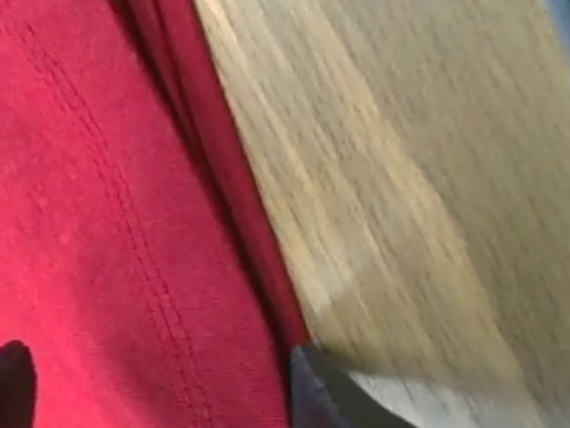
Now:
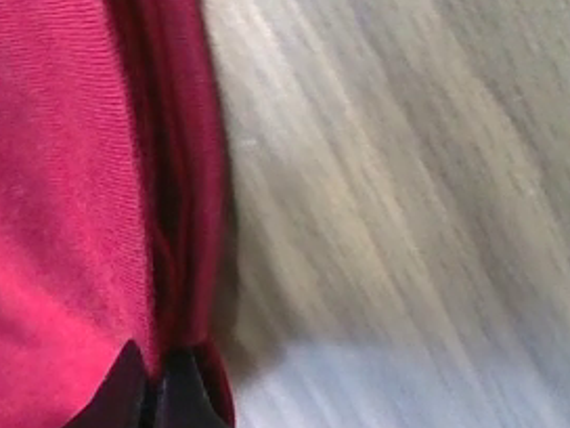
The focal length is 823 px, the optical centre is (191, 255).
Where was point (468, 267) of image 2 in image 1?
[410, 324]
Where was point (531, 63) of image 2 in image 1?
[454, 150]
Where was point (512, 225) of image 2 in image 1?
[445, 288]
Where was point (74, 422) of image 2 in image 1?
on the gripper
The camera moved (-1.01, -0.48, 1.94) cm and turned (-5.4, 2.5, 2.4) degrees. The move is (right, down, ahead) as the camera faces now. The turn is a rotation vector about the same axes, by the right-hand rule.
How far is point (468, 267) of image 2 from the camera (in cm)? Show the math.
Same point in image 1: (410, 324)
Lens distortion: small
Without the rotation = (410, 324) rotated by (5.4, -2.5, -2.4) degrees = (372, 238)
Disparity in x = 372 - 468 = -96 px
Pixels from centre = 372 - 191 = 181 px
Depth = (focal length * move right - pixels from centre * move ahead) / disparity = (823 * (-1.01) - 181 * 1.94) / (-96) = (-831.23 - 351.14) / (-96) = -1182.37 / (-96) = 12.3 cm
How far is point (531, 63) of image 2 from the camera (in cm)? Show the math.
Same point in image 1: (454, 150)
Lens distortion: small
Without the rotation = (454, 150) rotated by (5.4, -2.5, -2.4) degrees = (413, 62)
Disparity in x = 413 - 531 = -118 px
Pixels from centre = 413 - 191 = 222 px
Depth = (focal length * move right - pixels from centre * move ahead) / disparity = (823 * (-1.01) - 222 * 1.94) / (-118) = (-831.23 - 430.68) / (-118) = -1261.91 / (-118) = 10.7 cm
